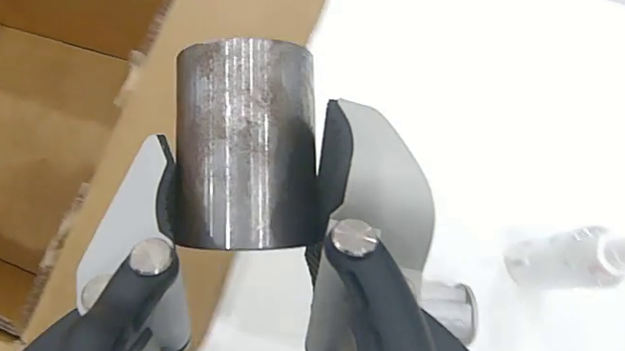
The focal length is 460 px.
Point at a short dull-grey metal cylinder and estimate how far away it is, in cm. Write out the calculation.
Pixel: (247, 165)
Edge pixels: (243, 38), (250, 249)
Apparent size = sqrt((250 - 243)**2 + (249 - 38)**2) = 211 px
Actual size ~ 5.0 cm
Depth = focal length * actual size / apparent size = 460 * 5.0 / 211 = 10.9 cm
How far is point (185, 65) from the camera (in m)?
0.119
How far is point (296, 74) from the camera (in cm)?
11.7
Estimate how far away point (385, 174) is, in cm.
9.8
